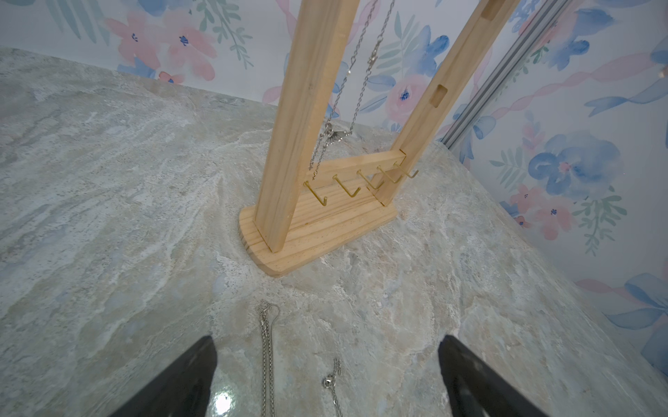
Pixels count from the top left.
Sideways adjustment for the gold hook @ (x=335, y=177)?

Measured sideways from the fingers, the position of the gold hook @ (x=335, y=177) is 0.6 cm right.

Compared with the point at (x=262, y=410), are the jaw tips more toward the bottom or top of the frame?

The jaw tips are nearer the top of the frame than the point at (x=262, y=410).

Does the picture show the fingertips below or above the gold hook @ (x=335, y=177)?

The fingertips appear below the gold hook @ (x=335, y=177) in the picture.

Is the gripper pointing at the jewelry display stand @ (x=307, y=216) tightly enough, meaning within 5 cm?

No

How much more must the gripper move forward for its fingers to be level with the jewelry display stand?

The axial distance from the jaws to the jewelry display stand is 20.5 cm.

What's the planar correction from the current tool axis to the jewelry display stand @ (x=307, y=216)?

To line the gripper up with the jewelry display stand @ (x=307, y=216) in its own frame, it should move 2.8 cm left and 5.3 cm down.

